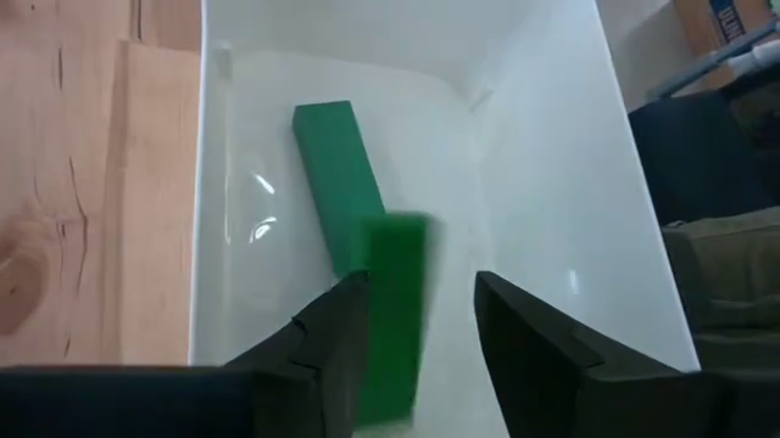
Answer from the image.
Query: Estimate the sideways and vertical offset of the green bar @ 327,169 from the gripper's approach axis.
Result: The alignment correction needed for the green bar @ 327,169 in the end effector's frame is 0.037 metres to the left and 0.020 metres up.
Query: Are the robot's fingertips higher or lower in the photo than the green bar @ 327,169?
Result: The robot's fingertips are lower in the photo.
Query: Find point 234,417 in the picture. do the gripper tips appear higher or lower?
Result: The gripper tips are higher in the picture.
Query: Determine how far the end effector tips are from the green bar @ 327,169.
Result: The green bar @ 327,169 sits 0.077 metres from the gripper's fingertips.
